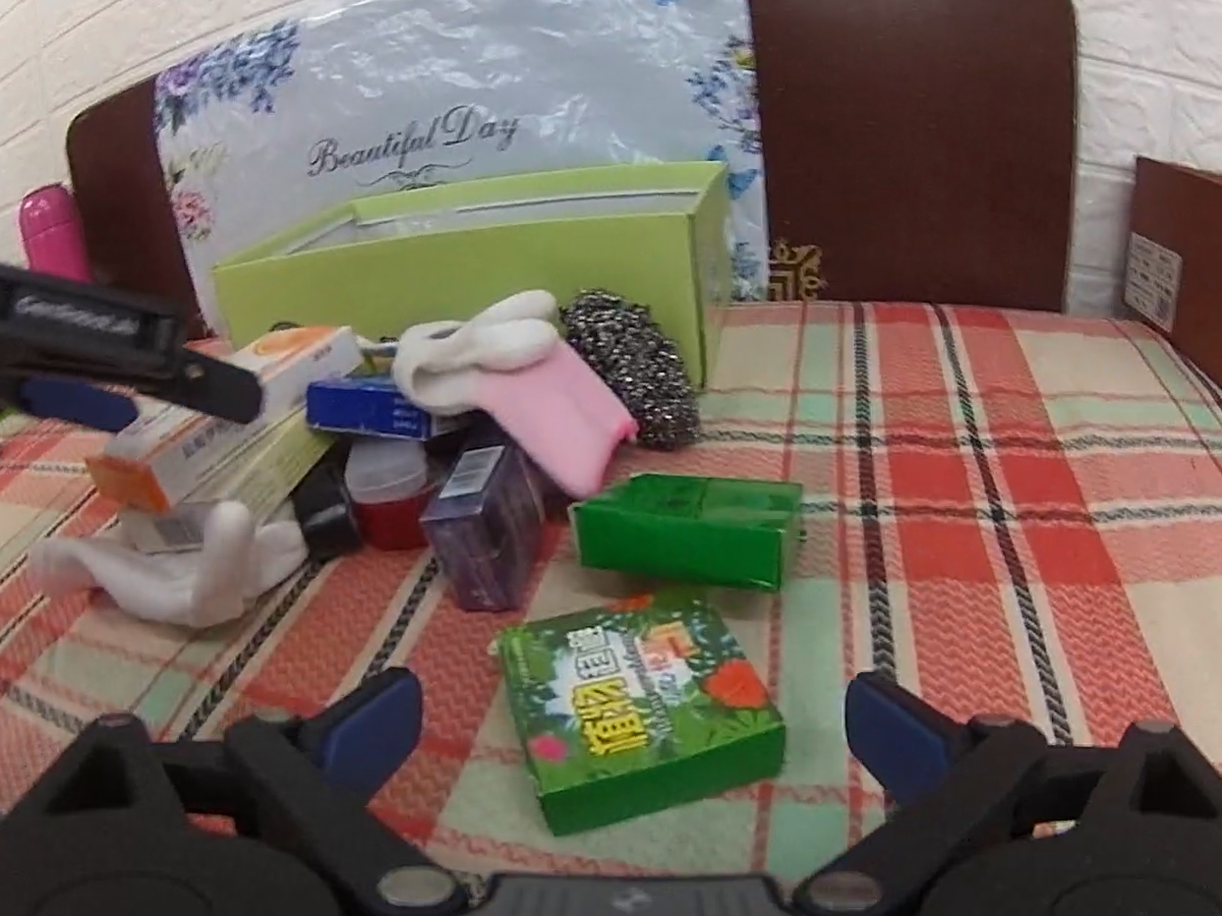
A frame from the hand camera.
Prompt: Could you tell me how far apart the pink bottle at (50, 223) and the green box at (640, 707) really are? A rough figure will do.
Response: About 68 cm.

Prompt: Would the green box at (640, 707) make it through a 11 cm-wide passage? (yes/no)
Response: yes

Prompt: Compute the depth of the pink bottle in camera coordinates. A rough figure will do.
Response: I'd say 47 cm.

